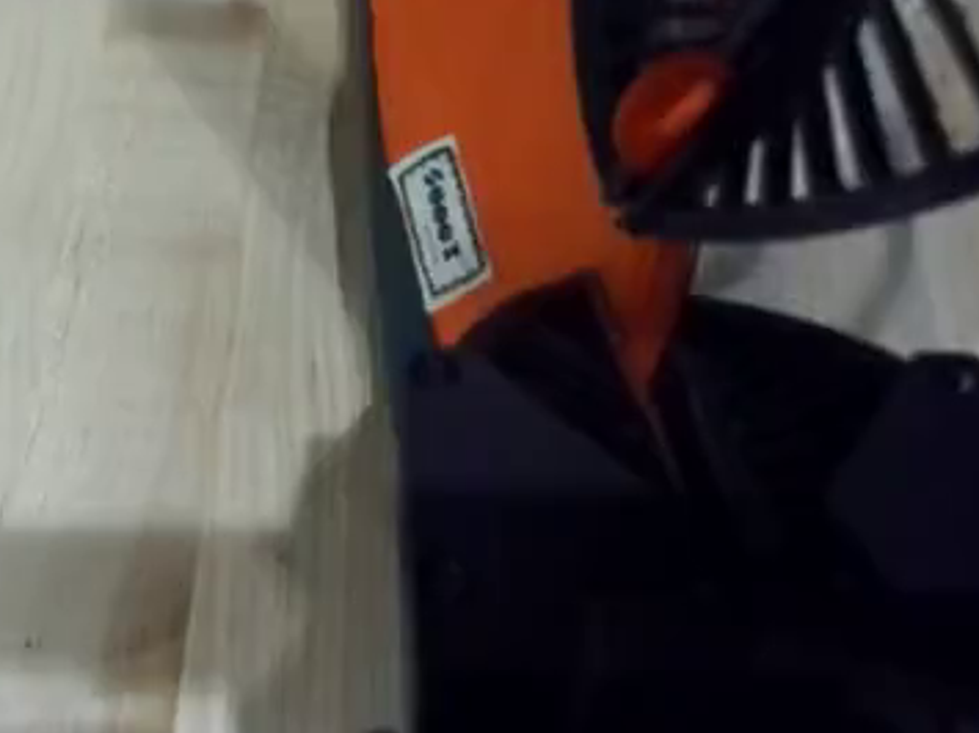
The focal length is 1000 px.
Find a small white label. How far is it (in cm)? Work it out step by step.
Pixel: (450, 257)
Edge pixels: (420, 151), (462, 296)
Size in the image = sqrt((462 - 420)**2 + (296 - 151)**2) = 151 px
Real size ~ 3.2 cm
Depth = focal length * real size / size in the image = 1000 * 3.2 / 151 = 21.2 cm
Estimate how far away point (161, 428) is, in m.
0.256
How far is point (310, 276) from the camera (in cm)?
27.7
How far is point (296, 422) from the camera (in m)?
0.262
